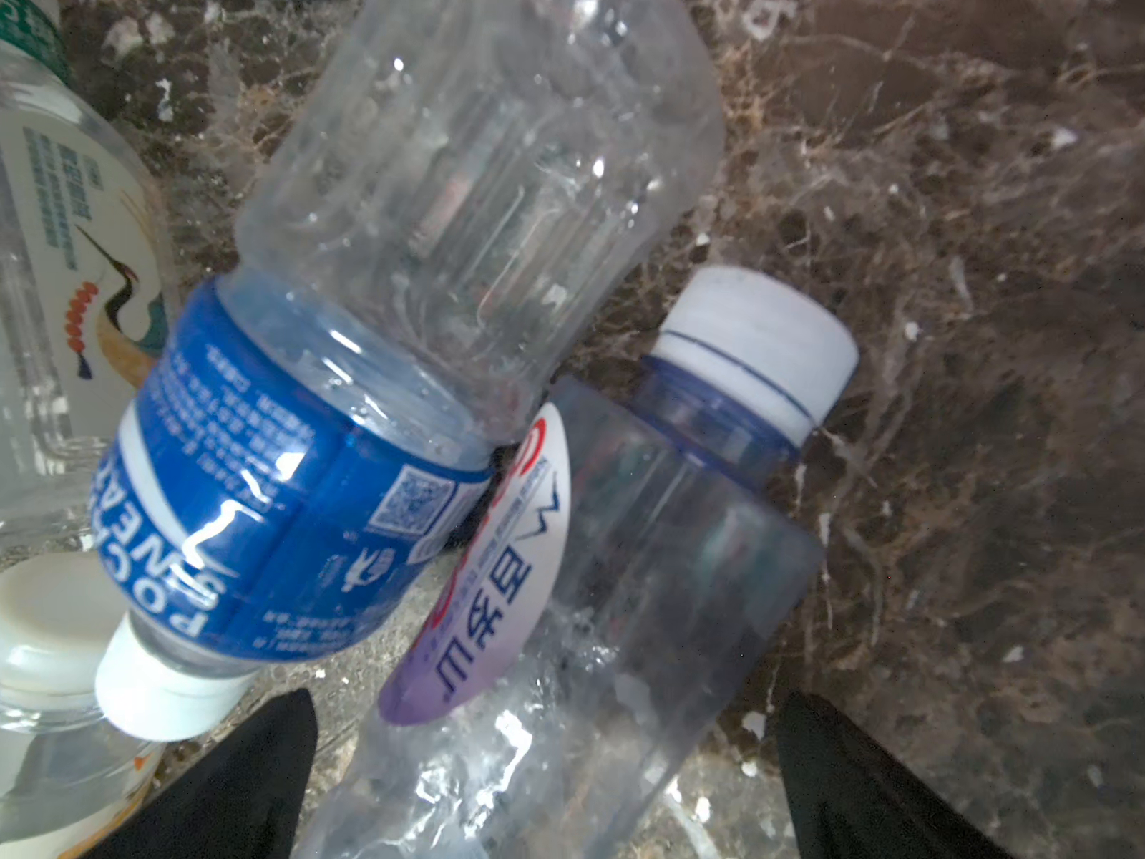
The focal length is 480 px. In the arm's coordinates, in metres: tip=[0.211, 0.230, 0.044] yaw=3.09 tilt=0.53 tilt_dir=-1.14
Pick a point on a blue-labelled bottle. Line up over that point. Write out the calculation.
Blue-labelled bottle: pixel (298, 532)
Going straight down, the gripper lands at: (537, 719)
Offset right in the image ≈ -0.032 m
Offset up in the image ≈ 0.037 m
Image right, in the arm's axes = (cos(yaw), sin(yaw)) = (cos(3.09), sin(3.09)) = (-0.999, 0.052)
Image up, in the arm's axes = (-sin(yaw), cos(yaw)) = (-0.052, -0.999)
Move = offset right × image right + offset up × image up = -0.032 × (-0.999, 0.052) + 0.037 × (-0.052, -0.999) = (0.030, -0.039) m
Target = tip + move = (0.211, 0.230) + (0.030, -0.039) = (0.241, 0.191) m
Length of the move = √(0.030² + (-0.039)²) = 0.049 m
Lined up to begin with (within 0.02 m)? 0.049 ≥ 0.02, so no
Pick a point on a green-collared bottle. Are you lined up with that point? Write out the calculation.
Green-collared bottle: pixel (16, 258)
Going straight down, the gripper lands at: (537, 719)
Offset right in the image ≈ -0.115 m
Offset up in the image ≈ 0.089 m
Image right, in the arm's axes = (cos(yaw), sin(yaw)) = (cos(3.09), sin(3.09)) = (-0.999, 0.052)
Image up, in the arm's axes = (-sin(yaw), cos(yaw)) = (-0.052, -0.999)
Move = offset right × image right + offset up × image up = -0.115 × (-0.999, 0.052) + 0.089 × (-0.052, -0.999) = (0.110, -0.095) m
Target = tip + move = (0.211, 0.230) + (0.110, -0.095) = (0.321, 0.135) m
Length of the move = √(0.110² + (-0.095)²) = 0.145 m
Lined up (within 0.02 m)? 0.145 ≥ 0.02, so no
